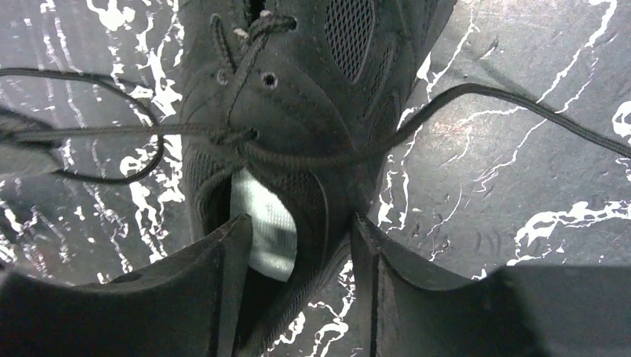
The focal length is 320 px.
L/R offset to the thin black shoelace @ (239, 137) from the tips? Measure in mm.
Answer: 14 mm to the left
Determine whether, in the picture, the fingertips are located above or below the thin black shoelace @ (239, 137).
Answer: Below
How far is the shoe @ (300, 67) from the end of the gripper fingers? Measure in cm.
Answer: Roughly 8.0 cm
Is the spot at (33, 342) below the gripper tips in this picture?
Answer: Yes
